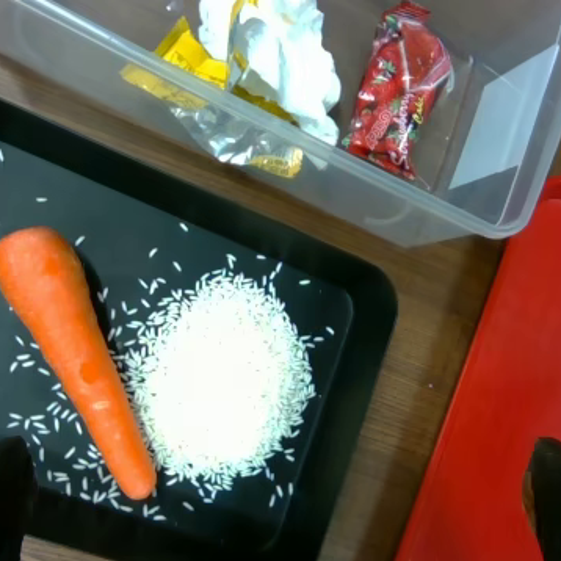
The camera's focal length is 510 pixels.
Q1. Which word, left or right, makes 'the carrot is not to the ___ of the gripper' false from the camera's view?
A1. left

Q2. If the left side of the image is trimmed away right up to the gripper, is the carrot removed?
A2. yes

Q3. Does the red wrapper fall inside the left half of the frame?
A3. no

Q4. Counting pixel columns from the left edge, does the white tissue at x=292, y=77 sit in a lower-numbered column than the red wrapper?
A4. yes

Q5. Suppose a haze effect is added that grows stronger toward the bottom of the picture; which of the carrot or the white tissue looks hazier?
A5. the carrot

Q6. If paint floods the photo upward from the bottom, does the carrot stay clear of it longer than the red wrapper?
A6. no

